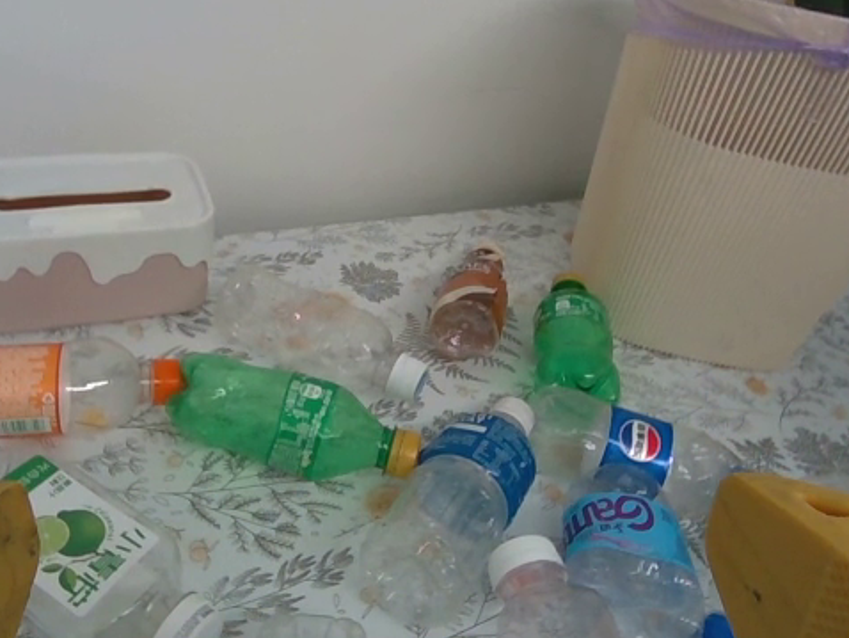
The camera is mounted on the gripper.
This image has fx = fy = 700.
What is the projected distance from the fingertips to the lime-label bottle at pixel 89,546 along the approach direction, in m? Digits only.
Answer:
0.18
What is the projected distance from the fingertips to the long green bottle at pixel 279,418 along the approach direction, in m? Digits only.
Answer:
0.27
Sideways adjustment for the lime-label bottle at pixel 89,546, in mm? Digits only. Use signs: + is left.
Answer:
139
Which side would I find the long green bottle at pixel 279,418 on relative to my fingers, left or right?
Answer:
left
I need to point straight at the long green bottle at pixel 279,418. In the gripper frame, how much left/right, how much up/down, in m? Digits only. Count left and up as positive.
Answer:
0.05, -0.20
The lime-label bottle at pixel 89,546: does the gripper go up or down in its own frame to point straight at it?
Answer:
down
